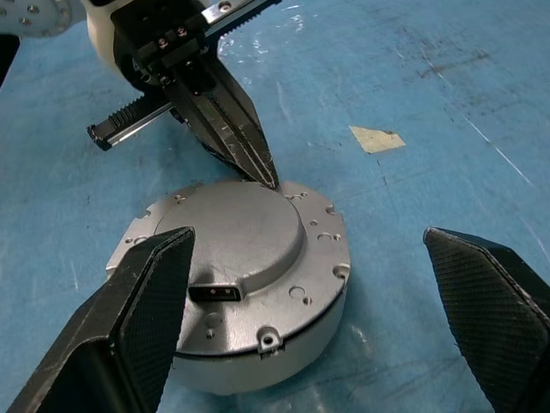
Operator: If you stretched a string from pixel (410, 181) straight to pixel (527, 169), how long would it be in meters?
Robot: 0.062
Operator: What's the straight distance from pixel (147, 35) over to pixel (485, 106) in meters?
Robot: 0.203
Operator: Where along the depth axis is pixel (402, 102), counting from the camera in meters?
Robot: 0.228
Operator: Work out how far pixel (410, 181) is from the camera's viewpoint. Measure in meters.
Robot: 0.189
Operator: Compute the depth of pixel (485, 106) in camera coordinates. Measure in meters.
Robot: 0.216
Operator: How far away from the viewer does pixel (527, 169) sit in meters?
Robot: 0.183
